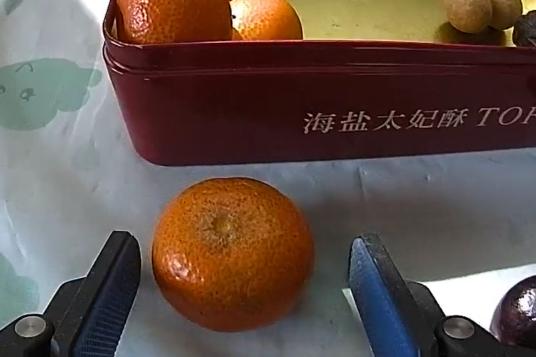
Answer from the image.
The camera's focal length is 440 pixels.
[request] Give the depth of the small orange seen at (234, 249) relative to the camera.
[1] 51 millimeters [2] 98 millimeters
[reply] [2]
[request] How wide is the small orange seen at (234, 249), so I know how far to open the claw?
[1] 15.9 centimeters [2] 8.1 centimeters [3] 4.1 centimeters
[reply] [3]
